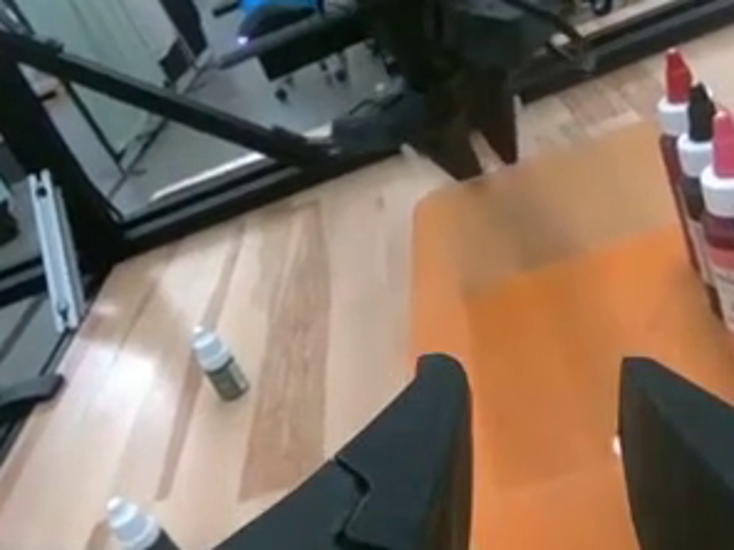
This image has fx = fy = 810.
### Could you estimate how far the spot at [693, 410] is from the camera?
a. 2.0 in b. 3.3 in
b

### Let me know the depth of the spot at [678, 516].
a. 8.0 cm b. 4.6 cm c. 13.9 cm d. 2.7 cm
a

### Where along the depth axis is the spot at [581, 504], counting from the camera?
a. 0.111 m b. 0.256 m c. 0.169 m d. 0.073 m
b

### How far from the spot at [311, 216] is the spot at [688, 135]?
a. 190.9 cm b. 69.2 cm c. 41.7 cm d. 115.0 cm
c

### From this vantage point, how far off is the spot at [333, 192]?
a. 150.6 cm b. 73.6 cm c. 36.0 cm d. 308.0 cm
b

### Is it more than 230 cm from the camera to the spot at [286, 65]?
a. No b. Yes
a

